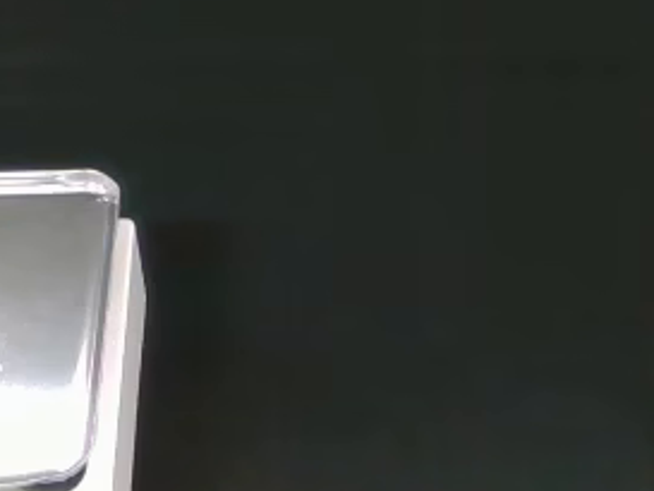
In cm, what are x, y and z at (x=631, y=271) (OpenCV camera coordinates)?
(14.2, 1.2, 68.8)

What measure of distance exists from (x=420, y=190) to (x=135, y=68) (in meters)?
0.179

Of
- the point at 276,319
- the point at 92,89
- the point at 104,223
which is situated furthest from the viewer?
the point at 92,89

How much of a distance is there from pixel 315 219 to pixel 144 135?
4.23 inches

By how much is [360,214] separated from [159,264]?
0.332ft

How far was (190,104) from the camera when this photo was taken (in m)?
0.771

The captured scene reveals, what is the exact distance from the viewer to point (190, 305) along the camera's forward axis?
0.671 m

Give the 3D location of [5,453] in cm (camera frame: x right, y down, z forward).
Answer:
(-11.2, 7.3, 52.4)

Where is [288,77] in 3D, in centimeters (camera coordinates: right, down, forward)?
(-2.1, -9.1, 78.8)

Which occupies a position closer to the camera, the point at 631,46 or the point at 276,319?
the point at 276,319

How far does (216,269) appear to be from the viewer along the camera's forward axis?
68.8cm

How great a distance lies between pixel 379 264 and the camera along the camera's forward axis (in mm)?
690

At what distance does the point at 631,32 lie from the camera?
2.690ft

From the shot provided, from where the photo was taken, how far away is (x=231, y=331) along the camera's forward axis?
661 mm

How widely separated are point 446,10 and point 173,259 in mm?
245

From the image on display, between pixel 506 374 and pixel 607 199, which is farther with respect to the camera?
pixel 607 199

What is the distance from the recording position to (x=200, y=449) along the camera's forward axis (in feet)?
2.019

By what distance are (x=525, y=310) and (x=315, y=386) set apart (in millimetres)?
106

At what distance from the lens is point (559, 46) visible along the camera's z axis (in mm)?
809

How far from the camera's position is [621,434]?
2.040 feet

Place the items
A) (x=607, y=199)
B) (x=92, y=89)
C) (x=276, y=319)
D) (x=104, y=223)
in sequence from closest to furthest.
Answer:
1. (x=104, y=223)
2. (x=276, y=319)
3. (x=607, y=199)
4. (x=92, y=89)

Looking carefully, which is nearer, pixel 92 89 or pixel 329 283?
pixel 329 283

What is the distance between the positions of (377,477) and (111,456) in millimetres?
120
